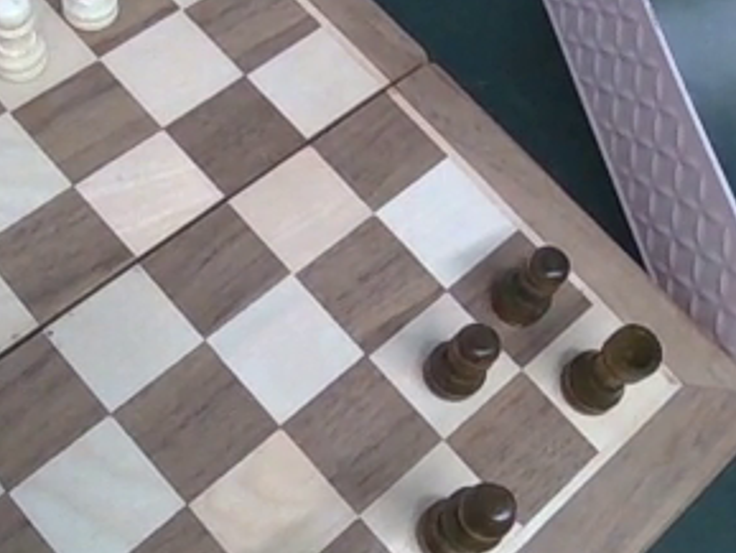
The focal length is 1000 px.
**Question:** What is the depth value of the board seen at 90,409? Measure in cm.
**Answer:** I'd estimate 24.5 cm.

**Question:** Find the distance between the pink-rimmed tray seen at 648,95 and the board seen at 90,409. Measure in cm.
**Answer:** Roughly 18.8 cm.

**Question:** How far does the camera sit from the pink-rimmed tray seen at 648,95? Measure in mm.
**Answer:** It's about 308 mm away.

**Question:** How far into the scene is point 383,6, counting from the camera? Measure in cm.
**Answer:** I'd say 34.6 cm.

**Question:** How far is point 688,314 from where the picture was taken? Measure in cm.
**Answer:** Estimated at 30.4 cm.

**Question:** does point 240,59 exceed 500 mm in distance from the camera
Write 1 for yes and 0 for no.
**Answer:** 0

